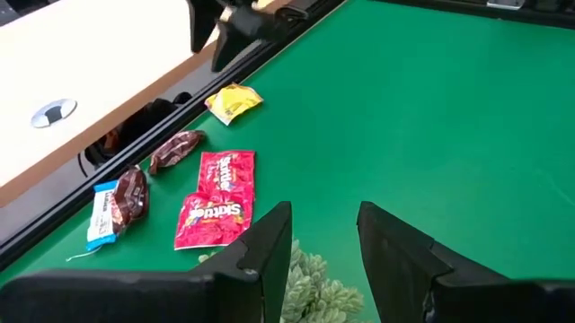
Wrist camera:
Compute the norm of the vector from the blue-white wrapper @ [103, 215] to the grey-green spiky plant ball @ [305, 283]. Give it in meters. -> Roughly 0.304m.
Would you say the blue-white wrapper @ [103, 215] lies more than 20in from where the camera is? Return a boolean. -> False
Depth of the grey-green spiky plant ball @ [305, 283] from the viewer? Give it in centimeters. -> Roughly 15.4cm.
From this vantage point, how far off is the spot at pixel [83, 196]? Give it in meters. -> Roughly 0.374m.
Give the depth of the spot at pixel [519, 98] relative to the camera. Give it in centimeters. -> Roughly 37.8cm.
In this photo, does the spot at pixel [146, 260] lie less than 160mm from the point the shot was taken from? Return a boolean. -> False
